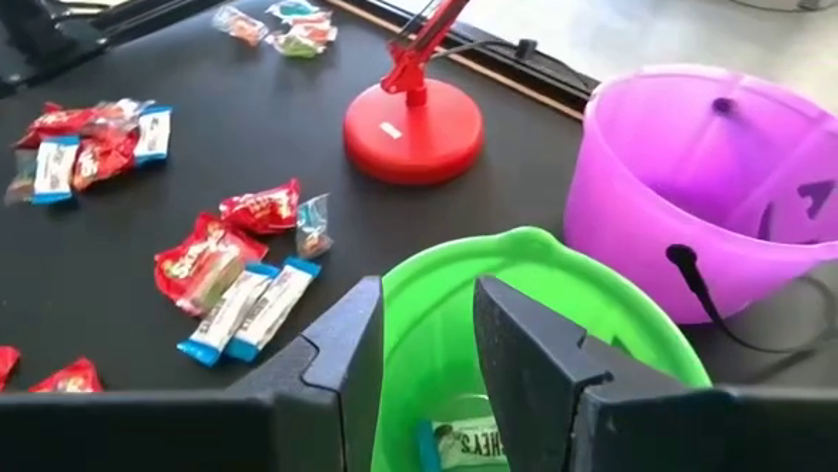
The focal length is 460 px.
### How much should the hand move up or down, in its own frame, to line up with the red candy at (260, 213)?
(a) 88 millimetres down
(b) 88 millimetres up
(a)

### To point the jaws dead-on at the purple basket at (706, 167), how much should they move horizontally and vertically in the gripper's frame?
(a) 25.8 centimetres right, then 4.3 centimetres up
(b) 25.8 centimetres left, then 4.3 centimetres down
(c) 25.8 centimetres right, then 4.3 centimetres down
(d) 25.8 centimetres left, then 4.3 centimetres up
(c)

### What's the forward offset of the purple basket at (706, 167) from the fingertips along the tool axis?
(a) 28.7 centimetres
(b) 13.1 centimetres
(a)

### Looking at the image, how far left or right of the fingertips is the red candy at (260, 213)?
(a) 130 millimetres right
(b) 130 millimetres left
(b)

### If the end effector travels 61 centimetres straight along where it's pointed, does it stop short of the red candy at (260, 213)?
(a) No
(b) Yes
(a)

